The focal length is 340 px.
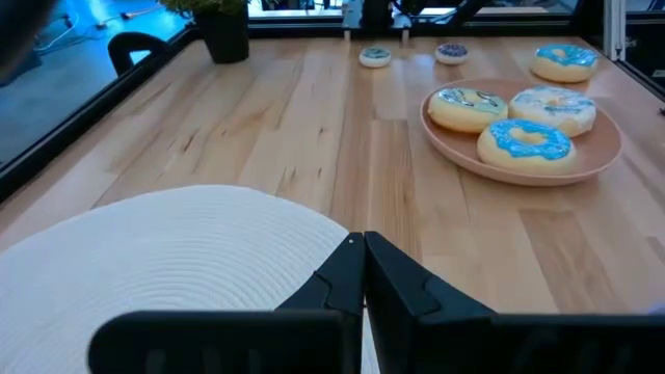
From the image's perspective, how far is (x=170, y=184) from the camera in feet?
1.10

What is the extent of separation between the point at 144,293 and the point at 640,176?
1.455 ft

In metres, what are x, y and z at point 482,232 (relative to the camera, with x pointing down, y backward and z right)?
(0.034, -0.276, 0.121)

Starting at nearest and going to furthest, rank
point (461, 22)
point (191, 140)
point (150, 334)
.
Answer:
point (150, 334), point (191, 140), point (461, 22)

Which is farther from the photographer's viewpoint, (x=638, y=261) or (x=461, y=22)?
(x=461, y=22)

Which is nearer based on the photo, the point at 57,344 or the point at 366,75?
the point at 57,344

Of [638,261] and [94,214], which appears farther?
[94,214]

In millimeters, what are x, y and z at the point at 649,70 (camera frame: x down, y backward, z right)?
(-209, -576, 544)

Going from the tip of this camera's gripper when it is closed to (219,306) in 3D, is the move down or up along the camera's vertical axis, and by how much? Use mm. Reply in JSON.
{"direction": "down", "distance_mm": 61}

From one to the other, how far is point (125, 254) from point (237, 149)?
6.24 inches

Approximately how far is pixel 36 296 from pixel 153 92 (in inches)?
13.48

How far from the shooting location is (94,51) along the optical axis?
122.57 inches

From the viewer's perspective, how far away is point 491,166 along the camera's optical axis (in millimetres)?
303

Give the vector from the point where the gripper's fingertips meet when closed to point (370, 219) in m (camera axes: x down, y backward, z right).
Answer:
(0.006, -0.182, 0.021)

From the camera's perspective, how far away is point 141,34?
562 mm

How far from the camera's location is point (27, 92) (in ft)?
8.14

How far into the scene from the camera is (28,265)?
0.26 metres

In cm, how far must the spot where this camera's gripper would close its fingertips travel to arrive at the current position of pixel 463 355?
6.8

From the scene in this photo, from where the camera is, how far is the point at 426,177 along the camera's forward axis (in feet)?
1.08

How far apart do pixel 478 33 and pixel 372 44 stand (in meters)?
0.19

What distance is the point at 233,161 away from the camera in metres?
0.36

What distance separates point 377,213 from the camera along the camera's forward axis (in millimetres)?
297

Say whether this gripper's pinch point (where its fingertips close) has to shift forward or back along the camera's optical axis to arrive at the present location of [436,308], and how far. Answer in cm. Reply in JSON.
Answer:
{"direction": "back", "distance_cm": 5.0}

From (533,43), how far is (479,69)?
0.481 feet

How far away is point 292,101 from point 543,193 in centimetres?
31.9

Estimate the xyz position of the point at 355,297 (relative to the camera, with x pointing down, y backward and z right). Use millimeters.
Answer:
(20, -64, 4)

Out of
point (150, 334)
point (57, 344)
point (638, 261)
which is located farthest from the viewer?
point (638, 261)
